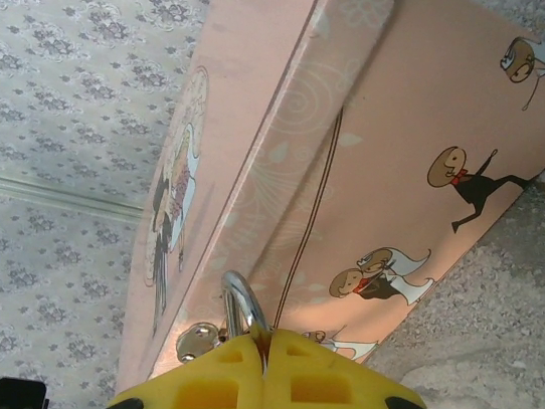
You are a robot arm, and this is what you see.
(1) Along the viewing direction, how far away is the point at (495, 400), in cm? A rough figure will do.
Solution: around 11 centimetres
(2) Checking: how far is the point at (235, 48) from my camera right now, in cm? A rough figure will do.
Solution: around 14 centimetres
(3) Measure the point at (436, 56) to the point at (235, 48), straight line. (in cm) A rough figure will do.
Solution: around 7 centimetres
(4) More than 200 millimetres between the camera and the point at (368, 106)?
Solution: nope
